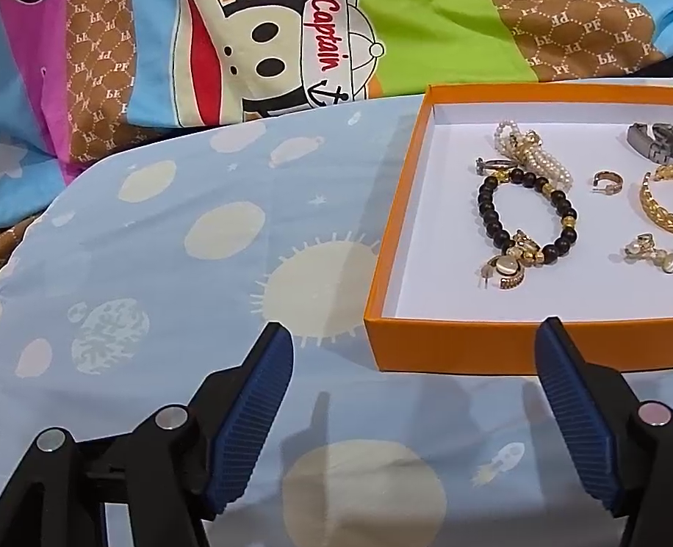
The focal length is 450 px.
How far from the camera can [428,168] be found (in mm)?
262

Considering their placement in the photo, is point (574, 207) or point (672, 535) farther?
point (574, 207)

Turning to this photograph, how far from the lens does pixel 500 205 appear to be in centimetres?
22.6

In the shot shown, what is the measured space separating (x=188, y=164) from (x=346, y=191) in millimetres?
146

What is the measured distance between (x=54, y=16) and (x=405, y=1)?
17.56 inches

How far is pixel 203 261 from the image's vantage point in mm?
244

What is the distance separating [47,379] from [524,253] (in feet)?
0.82

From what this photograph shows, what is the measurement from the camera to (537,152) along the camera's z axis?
0.23 meters

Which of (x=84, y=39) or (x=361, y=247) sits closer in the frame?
(x=361, y=247)

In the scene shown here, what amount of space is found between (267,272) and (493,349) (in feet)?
0.40

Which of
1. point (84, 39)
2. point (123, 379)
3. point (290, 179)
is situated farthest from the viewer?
point (84, 39)

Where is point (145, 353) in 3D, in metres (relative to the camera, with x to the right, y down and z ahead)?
(-0.093, 0.041, 0.204)

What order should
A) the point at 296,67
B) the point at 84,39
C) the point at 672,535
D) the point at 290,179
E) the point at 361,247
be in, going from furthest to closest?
the point at 84,39
the point at 296,67
the point at 290,179
the point at 361,247
the point at 672,535

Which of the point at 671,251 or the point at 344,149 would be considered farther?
the point at 344,149

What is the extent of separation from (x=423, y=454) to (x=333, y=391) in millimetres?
43

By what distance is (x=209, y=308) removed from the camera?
218 millimetres

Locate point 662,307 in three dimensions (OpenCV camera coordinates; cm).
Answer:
(13.5, 1.9, 15.4)

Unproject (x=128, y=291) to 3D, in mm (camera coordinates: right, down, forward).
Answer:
(-118, 13, 239)

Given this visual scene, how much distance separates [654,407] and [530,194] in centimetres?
18.1

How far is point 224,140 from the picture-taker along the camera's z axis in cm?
34.7

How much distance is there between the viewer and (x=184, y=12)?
38.5cm

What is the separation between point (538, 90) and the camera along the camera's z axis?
0.27m

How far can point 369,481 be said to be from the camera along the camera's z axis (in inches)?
5.57
